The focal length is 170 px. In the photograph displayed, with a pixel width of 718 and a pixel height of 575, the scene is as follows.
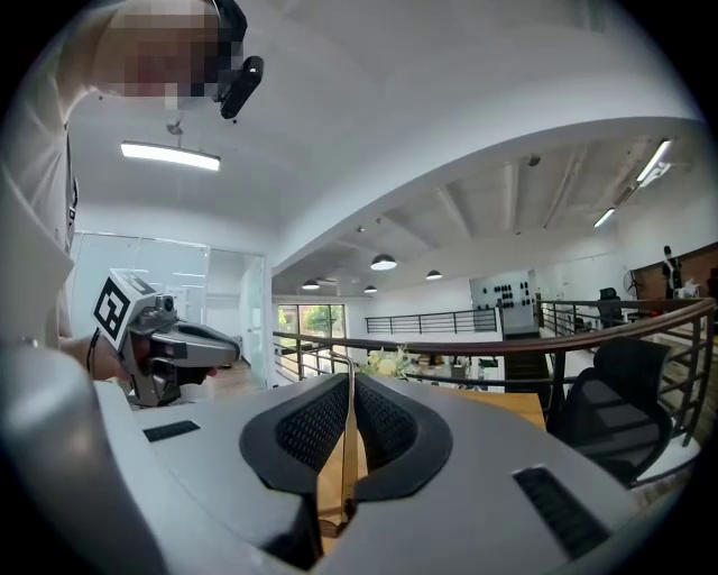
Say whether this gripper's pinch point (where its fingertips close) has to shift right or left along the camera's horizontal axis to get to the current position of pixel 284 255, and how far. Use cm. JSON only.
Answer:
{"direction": "left", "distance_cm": 118.6}

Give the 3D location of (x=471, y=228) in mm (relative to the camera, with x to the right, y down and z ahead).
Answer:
(3823, -1985, 4869)

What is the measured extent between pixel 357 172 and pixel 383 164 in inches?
13.63

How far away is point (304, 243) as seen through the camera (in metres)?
2.19

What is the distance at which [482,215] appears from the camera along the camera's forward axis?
4.08 m

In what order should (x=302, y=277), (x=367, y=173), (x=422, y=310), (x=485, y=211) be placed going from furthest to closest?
(x=422, y=310), (x=302, y=277), (x=485, y=211), (x=367, y=173)

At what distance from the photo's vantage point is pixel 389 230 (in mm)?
4639

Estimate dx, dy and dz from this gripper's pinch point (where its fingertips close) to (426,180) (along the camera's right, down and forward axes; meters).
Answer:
(0.548, -0.887, 1.026)

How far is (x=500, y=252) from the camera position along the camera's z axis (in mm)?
4912

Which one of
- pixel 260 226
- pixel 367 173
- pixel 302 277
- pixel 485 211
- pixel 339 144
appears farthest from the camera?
pixel 302 277

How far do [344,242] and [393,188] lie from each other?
362.1 cm

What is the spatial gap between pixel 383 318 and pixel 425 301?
2.26m

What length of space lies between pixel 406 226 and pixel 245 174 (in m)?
4.03

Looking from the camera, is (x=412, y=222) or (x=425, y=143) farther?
(x=412, y=222)

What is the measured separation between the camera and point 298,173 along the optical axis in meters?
2.61

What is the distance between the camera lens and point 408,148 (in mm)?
1174

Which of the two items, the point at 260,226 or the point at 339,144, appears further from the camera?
the point at 260,226

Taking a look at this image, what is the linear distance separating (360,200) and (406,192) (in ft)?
1.47

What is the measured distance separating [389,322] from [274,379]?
621.9cm

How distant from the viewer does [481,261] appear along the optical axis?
5.36 m

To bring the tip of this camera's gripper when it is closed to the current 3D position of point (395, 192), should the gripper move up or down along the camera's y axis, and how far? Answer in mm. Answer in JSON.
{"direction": "up", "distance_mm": 848}

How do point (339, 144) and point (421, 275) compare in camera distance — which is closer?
point (339, 144)

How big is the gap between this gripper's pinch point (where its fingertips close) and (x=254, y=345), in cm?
362.2

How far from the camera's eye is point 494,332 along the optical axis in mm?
5208

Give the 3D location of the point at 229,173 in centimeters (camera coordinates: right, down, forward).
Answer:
(-218.9, -197.6, 219.5)

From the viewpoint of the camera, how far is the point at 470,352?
2.881ft

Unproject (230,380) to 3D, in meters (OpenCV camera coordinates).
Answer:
(-2.661, 1.941, 2.855)
